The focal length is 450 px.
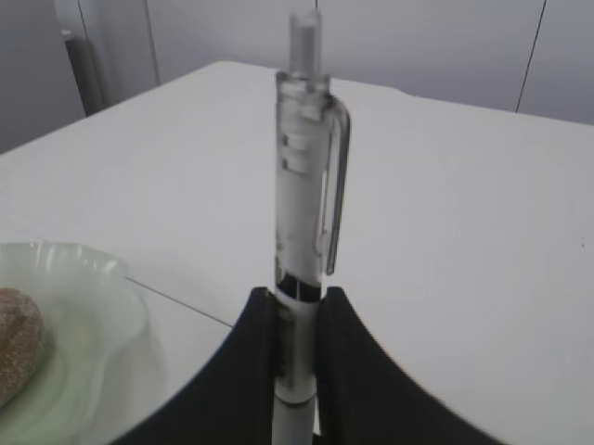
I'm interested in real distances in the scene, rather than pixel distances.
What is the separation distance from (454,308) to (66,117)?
46.21 inches

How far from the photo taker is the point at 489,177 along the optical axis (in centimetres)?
56.0

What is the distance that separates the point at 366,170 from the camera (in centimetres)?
58.5

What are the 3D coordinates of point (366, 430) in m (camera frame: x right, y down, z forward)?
(0.009, 0.030, 0.062)

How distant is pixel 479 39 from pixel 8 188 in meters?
0.727

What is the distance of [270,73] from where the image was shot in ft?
3.018

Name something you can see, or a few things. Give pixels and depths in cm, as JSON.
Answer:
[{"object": "pen", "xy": [302, 194], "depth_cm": 9.9}]

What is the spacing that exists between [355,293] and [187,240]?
18.5 centimetres

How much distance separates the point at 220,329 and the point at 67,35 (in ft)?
4.114

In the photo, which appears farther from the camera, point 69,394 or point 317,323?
point 69,394

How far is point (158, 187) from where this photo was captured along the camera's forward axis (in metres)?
0.563

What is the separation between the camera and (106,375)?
33.9 cm

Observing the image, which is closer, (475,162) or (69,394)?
(69,394)

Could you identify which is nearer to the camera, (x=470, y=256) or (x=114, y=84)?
(x=470, y=256)

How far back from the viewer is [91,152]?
649mm

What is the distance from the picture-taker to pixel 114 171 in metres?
0.600

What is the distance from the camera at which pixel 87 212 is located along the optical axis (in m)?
0.522

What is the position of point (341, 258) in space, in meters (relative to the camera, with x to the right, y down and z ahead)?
(0.041, 0.051, 0.443)
